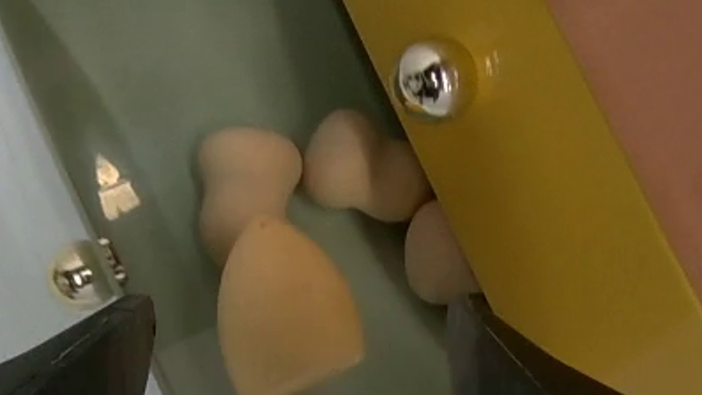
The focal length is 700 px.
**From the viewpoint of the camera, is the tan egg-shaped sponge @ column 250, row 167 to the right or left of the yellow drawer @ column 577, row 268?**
Left.

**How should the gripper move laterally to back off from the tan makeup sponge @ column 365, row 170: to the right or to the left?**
Left.

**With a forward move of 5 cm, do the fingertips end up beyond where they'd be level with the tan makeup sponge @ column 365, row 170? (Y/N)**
N.

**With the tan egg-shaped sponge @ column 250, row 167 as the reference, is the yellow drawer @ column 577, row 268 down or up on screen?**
Down.

